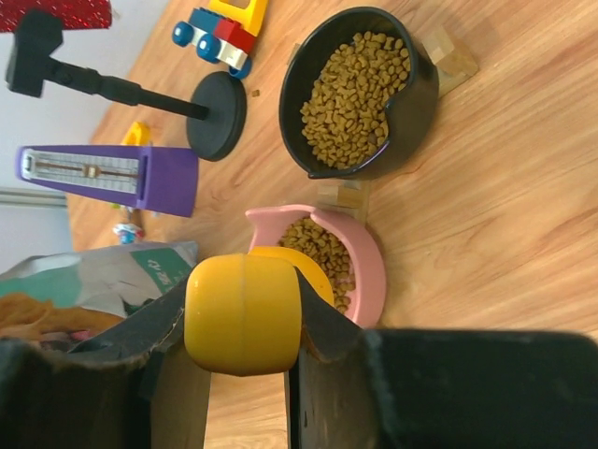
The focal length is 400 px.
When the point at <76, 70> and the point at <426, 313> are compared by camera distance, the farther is the point at <76, 70>.
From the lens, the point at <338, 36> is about 326 millimeters away.
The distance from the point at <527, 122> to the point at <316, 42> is 167 millimeters.
